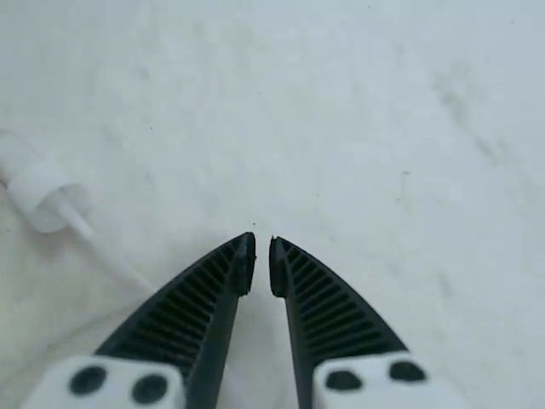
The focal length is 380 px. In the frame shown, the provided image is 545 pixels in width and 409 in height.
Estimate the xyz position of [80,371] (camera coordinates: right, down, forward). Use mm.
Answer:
(-39, 32, 75)

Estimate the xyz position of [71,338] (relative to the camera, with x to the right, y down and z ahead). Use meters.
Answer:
(-0.085, 0.055, 0.158)

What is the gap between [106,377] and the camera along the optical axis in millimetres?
74

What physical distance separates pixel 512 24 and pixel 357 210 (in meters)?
0.122

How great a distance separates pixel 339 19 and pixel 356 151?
2.74 inches

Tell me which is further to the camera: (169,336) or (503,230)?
(503,230)

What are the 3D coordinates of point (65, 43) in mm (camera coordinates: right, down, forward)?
(-111, -83, 199)

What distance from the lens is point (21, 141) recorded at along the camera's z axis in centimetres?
18.1

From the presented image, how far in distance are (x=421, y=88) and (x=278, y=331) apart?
5.03 inches

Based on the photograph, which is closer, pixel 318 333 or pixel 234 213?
pixel 318 333

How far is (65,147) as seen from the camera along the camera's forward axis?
18.2 centimetres

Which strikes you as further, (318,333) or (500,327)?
(500,327)

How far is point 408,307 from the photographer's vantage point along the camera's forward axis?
0.516ft

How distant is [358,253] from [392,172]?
4.0 centimetres

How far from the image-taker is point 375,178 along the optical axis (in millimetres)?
171

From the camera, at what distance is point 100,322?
0.159 metres

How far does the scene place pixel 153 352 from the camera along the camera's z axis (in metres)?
0.084

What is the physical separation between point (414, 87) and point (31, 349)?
0.201 m

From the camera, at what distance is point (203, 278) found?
0.114 meters

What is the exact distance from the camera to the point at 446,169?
171 millimetres

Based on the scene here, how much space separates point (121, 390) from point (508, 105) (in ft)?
0.618
